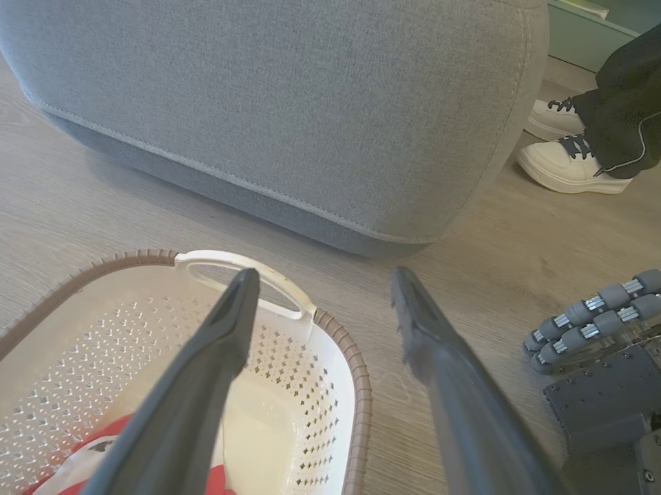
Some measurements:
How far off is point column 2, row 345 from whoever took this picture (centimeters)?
20.3 cm

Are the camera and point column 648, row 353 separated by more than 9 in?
yes

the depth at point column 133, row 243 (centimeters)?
43.8 cm

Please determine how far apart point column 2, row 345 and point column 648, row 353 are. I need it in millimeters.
476 mm

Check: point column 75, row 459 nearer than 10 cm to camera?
no

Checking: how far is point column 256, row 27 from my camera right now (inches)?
10.0 in

